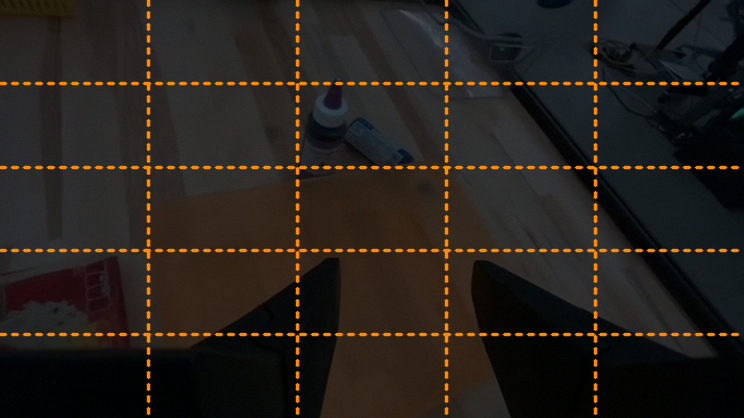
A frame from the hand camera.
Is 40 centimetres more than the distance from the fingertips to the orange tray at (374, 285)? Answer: Yes.
